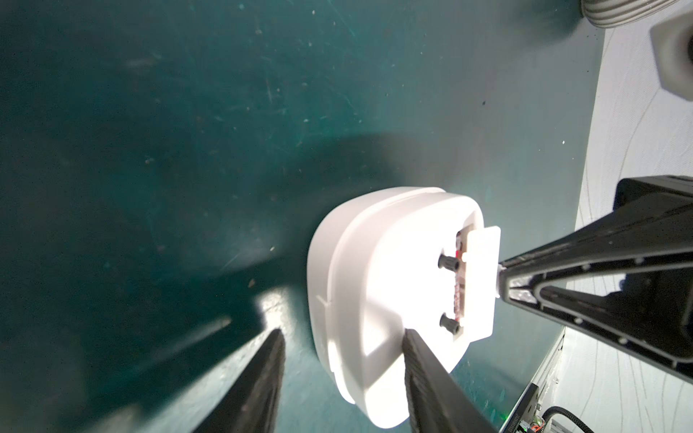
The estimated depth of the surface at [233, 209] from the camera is 8 centimeters.
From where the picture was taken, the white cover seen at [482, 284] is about 12 centimeters away.
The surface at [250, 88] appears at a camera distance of 8 centimeters.
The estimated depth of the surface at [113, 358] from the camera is 7 centimeters.
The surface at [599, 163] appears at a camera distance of 45 centimeters.
